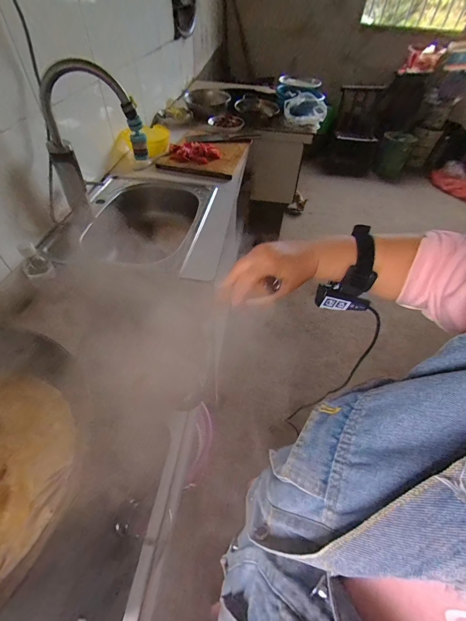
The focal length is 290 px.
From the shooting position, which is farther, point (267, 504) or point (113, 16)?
point (113, 16)

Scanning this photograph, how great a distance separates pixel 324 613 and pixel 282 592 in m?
0.037

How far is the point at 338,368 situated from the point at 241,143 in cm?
115.0

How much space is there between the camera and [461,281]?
0.287 metres

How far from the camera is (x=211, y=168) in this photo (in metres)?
1.072

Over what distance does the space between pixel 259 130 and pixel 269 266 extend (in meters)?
1.465

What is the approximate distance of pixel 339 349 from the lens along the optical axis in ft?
4.800

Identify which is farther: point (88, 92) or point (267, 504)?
point (88, 92)

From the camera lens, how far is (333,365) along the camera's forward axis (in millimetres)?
1440

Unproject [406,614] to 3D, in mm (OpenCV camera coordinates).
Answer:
(97, 169, 159)

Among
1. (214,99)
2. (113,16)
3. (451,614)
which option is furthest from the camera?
(214,99)

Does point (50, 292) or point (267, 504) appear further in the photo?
point (50, 292)

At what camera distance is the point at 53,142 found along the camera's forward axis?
683mm

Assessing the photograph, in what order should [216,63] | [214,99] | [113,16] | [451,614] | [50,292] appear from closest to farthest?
[451,614], [50,292], [113,16], [214,99], [216,63]

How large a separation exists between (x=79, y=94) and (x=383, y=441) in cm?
153.5

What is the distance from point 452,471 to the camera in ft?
0.493

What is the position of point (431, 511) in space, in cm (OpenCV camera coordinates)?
(10.3, 10.5, 14.9)

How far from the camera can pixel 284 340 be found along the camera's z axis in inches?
57.81

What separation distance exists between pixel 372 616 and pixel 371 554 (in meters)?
0.038

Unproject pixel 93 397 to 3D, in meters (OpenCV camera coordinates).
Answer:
(-0.220, 0.137, 0.450)

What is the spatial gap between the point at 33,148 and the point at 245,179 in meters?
1.236

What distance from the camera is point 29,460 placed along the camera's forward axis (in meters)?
0.364

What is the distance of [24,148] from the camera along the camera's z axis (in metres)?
0.683
